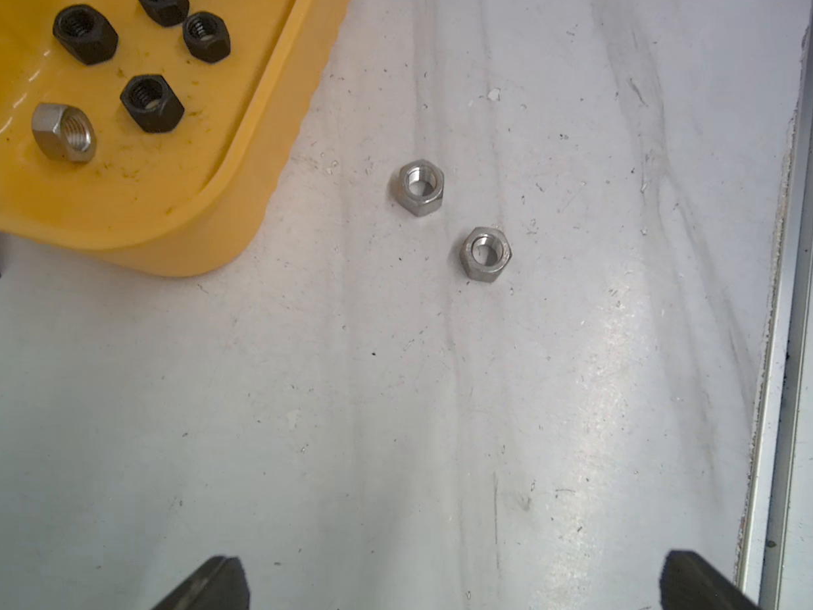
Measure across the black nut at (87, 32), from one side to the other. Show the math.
Physical span ≈ 2.3 cm
Edge pixels: (69, 51), (103, 17)
Span in pixels = √((103 - 69)² + (51 - 17)²) = 48 px
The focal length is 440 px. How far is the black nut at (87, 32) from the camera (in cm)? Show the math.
Distance = focal length × physical span / span in pixels = 440 × 2.3 / 48 = 21.1 cm
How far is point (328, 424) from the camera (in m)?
0.208
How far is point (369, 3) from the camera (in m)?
0.260
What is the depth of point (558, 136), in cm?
25.5
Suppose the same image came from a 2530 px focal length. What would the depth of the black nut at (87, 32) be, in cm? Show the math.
Distance = focal length × physical span / span in pixels = 2530 × 2.3 / 48 = 121.2 cm
